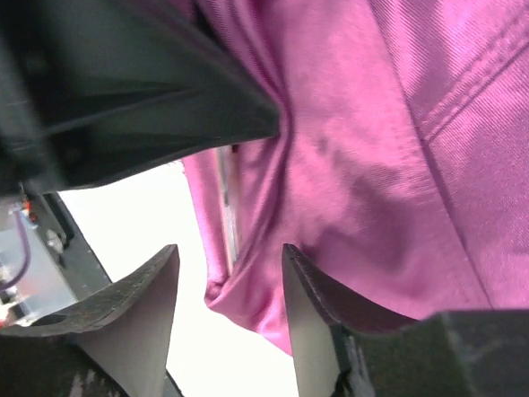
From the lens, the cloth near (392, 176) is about 0.12 m away.
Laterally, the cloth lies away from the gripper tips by 0.06 m right.
